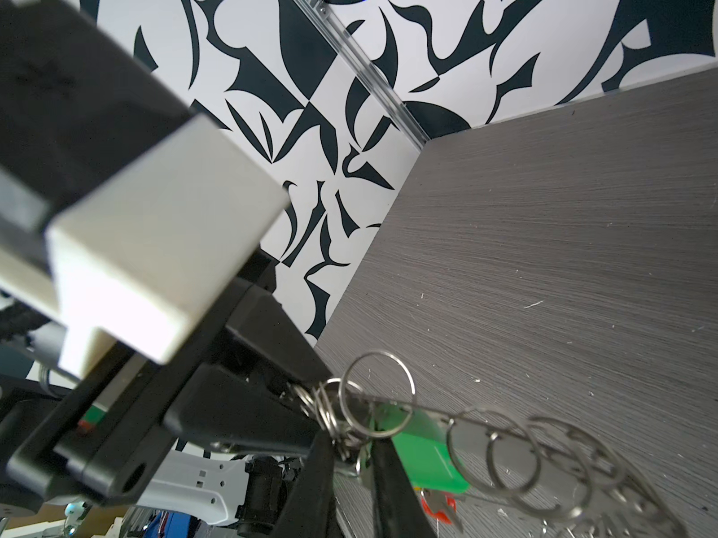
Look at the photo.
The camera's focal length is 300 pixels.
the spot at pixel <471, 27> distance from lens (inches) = 21.0
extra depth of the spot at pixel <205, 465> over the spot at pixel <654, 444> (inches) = 4.7
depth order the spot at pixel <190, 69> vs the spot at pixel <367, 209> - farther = spot at pixel <367, 209>
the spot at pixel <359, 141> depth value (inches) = 30.4
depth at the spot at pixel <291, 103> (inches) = 26.6
